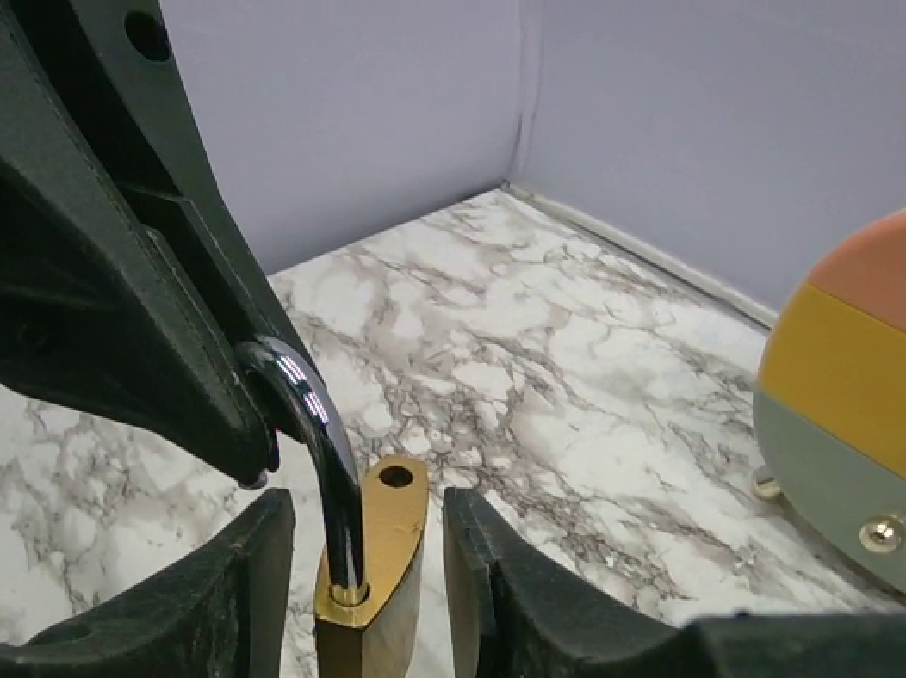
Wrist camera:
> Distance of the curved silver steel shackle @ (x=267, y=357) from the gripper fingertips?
~5.0 centimetres
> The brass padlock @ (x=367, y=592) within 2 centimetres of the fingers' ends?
nope
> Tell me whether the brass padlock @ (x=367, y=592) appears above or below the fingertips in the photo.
below
